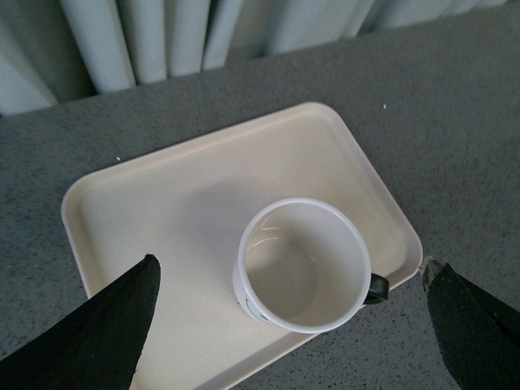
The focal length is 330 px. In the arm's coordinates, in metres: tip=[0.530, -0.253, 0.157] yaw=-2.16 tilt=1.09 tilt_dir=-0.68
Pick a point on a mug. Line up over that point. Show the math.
Mug: at (304, 278)
Going straight down, the gripper lands at: (219, 350)
Error right in the image ≈ 0.072 m
Error up in the image ≈ 0.063 m
Image right, in the arm's axes = (cos(yaw), sin(yaw)) = (cos(-2.16), sin(-2.16)) = (-0.556, -0.831)
Image up, in the arm's axes = (-sin(yaw), cos(yaw)) = (0.831, -0.556)
Move = error right × image right + error up × image up = 0.072 × (-0.556, -0.831) + 0.063 × (0.831, -0.556) = (0.012, -0.095) m
New position = tip + move = (0.530, -0.253) + (0.012, -0.095) = (0.542, -0.348) m
Distance to move = √(0.012² + (-0.095)²) = 0.096 m
Already lined up (within 0.02 m)? 0.096 ≥ 0.02, so no
